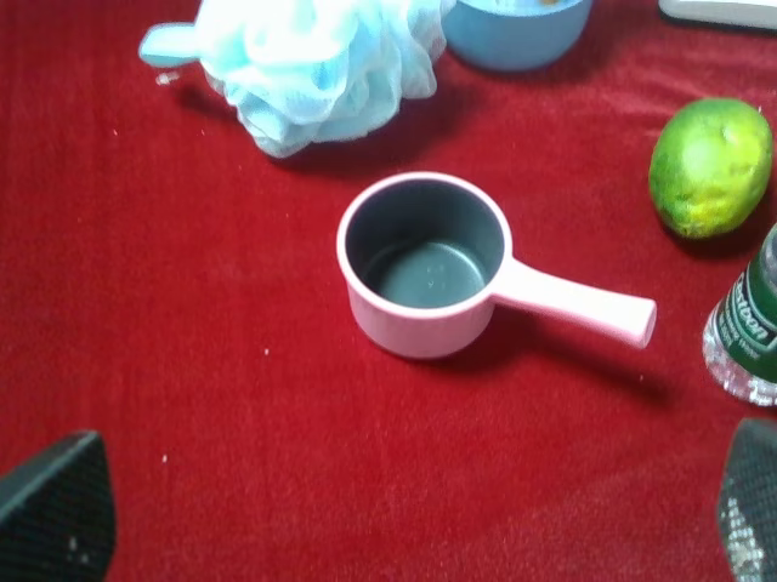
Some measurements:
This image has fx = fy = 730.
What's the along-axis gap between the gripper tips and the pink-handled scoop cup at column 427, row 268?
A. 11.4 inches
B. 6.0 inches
A. 11.4 inches
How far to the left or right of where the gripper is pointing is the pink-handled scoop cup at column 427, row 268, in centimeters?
1.7 centimeters right
